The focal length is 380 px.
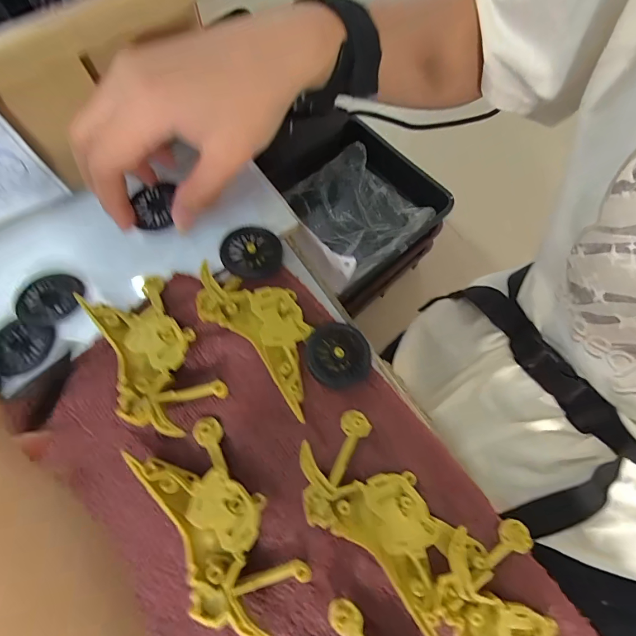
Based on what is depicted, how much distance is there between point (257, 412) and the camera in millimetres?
211

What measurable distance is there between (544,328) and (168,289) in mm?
287

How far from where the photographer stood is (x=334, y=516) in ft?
0.61

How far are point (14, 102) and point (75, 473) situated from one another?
0.656 feet

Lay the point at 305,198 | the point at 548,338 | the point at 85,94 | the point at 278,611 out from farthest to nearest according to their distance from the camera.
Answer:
the point at 305,198
the point at 548,338
the point at 85,94
the point at 278,611

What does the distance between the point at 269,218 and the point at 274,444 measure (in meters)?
0.15

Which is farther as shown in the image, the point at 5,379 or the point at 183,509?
the point at 5,379

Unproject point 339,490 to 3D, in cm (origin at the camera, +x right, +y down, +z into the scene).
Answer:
(1.1, 8.7, 18.8)

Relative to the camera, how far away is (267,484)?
0.20 meters

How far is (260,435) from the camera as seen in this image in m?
0.21

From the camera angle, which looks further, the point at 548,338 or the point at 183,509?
the point at 548,338

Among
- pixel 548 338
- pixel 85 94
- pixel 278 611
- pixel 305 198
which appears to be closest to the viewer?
pixel 278 611

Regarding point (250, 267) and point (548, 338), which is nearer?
point (250, 267)

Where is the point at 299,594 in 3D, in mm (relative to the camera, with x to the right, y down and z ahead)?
(-9, 135, 183)

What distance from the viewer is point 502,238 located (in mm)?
1128

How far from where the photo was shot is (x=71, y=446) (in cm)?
20.8

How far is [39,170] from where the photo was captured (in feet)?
0.74

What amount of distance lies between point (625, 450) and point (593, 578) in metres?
0.11

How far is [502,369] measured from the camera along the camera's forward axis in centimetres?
32.4

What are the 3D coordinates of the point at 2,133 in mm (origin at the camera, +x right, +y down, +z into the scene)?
(-168, -98, 200)

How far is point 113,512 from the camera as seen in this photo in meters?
0.20

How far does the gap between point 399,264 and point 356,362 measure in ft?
2.35

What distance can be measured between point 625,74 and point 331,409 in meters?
0.24
